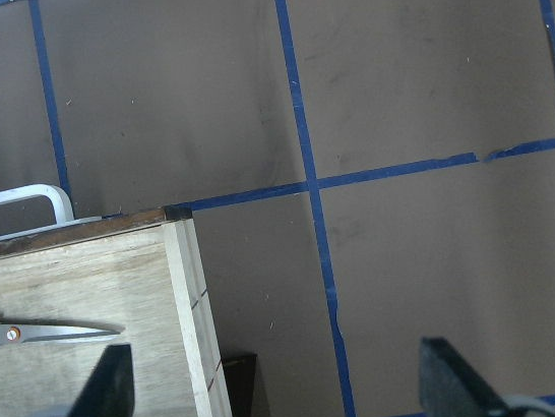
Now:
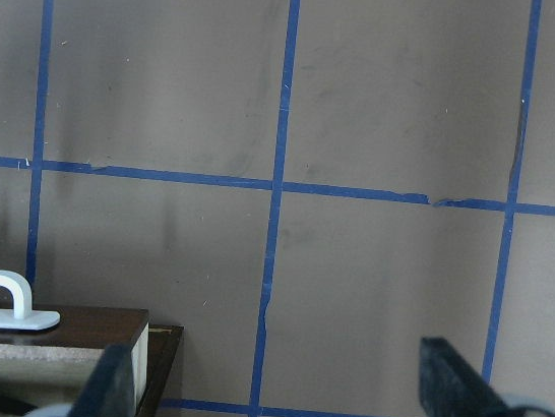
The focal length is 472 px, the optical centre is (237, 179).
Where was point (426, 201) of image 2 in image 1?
[474, 159]
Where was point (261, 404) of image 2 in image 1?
out of view
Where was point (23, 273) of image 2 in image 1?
hidden
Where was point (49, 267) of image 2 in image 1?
hidden
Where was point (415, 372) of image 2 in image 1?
[517, 345]
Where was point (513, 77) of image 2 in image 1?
[530, 5]
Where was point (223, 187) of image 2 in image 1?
[258, 201]
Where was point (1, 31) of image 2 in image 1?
[8, 108]
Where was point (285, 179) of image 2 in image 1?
[319, 176]
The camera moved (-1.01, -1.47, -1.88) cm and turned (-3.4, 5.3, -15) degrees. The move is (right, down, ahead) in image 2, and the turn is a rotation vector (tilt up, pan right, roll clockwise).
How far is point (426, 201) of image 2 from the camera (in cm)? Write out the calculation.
In image 1: (474, 159)
Lens distortion: small
Corrected for the turn = (474, 159) rotated by (3.4, -5.3, 15) degrees = (423, 187)
Shift in y = 187 − 201 = -14 px
Pixels from centre = 187 − 179 = 8 px
Depth = (focal length × move down − pixels from centre × move ahead) ÷ shift = (472 × (-1.47) − 8 × (-1.88)) ÷ (-14) = (-693.84 − (-15.04)) ÷ (-14) = -678.8 ÷ (-14) = 48.5 cm
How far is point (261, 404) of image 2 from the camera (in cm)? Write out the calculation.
In image 1: out of view, so can't triangulate
Depth by eye ≈ 49.6 cm
